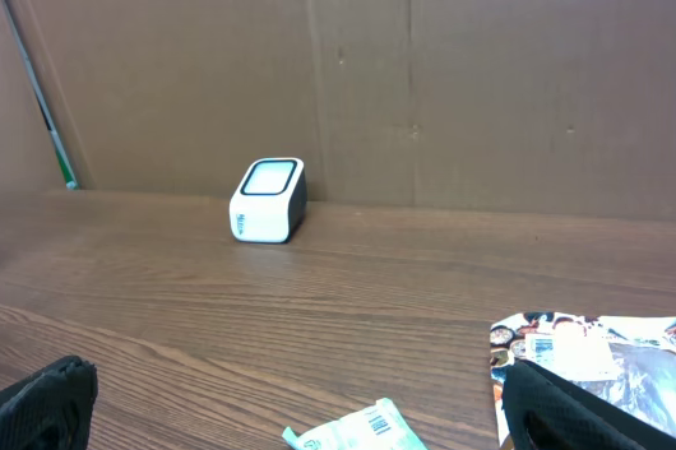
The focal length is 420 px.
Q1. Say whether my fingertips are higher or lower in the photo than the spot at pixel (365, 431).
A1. higher

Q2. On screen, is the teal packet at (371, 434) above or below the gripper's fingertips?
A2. below

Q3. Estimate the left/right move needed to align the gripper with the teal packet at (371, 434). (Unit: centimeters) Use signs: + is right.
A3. 4.1

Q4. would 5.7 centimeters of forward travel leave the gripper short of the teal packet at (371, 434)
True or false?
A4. true

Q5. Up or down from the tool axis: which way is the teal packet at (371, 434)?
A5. down

